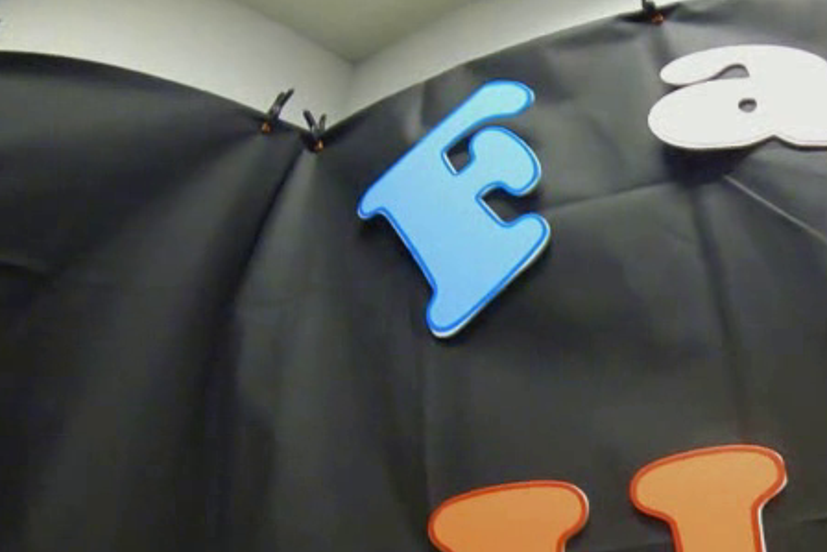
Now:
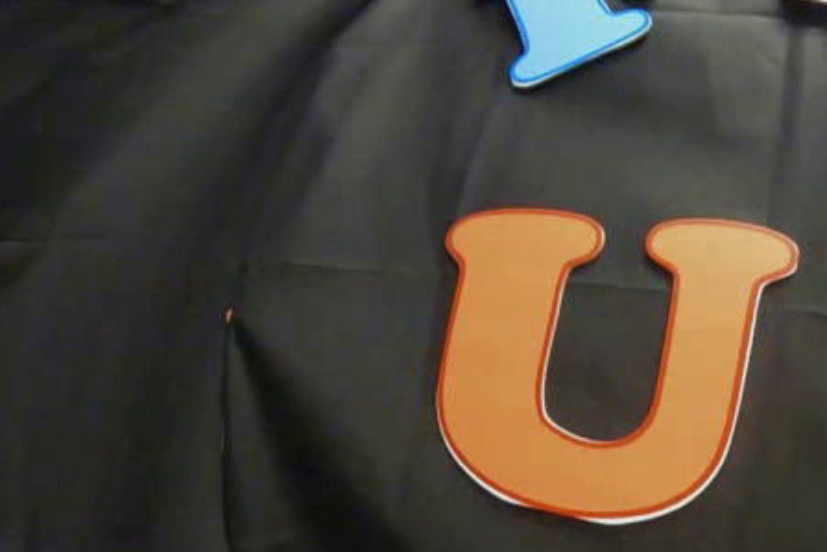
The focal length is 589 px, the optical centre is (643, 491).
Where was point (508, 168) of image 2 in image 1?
[463, 437]
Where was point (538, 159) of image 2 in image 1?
[489, 420]
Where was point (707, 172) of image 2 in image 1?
[663, 394]
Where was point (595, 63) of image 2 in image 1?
[508, 292]
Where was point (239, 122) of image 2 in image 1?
[168, 426]
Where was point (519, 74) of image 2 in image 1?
[437, 322]
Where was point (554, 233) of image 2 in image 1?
[536, 509]
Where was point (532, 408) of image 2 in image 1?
out of view
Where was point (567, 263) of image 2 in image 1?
[559, 537]
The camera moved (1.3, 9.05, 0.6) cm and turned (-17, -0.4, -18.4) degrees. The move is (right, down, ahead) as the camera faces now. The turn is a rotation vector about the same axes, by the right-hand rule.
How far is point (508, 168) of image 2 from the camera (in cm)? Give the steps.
In image 1: (463, 437)
Lens distortion: too large to triangulate
Depth by eye ≈ 46.2 cm
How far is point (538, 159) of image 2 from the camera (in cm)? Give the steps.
In image 1: (489, 420)
Lens distortion: too large to triangulate
Depth by eye ≈ 45.5 cm
